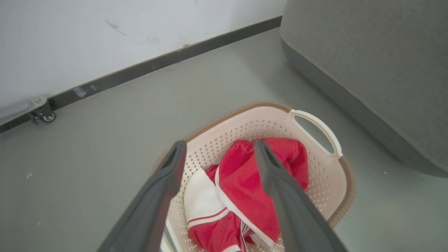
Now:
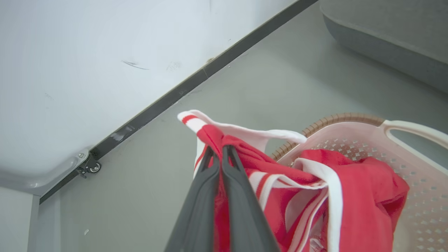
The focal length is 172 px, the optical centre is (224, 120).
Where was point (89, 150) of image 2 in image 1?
[48, 98]
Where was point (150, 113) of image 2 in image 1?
[118, 77]
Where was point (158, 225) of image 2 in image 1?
[108, 174]
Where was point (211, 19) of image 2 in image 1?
[195, 10]
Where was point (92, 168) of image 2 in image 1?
[46, 117]
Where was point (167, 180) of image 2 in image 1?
[124, 138]
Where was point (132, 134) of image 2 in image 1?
[95, 93]
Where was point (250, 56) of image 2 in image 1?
[221, 53]
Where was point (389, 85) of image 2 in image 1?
[312, 99]
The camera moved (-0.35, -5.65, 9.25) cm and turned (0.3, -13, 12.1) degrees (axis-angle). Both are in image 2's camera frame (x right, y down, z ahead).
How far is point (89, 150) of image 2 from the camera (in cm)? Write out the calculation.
Match in image 1: (48, 98)
Lens distortion: too large to triangulate
Estimated depth ≈ 54.2 cm
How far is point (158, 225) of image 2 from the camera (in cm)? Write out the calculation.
Match in image 1: (108, 174)
Lens distortion: small
With the camera's turn undone = (108, 174) rotated by (-0.3, 13, -12.1) degrees = (170, 186)
Shift in y = 186 − 225 = -39 px
Pixels from centre = 186 − 120 = 66 px
Depth = (focal length × move down − pixels from centre × move ahead) ÷ shift = (172 × (-5.65) − 66 × 9.25) ÷ (-39) = (-971.8 − 610.5) ÷ (-39) = -1582.3 ÷ (-39) = 40.6 cm
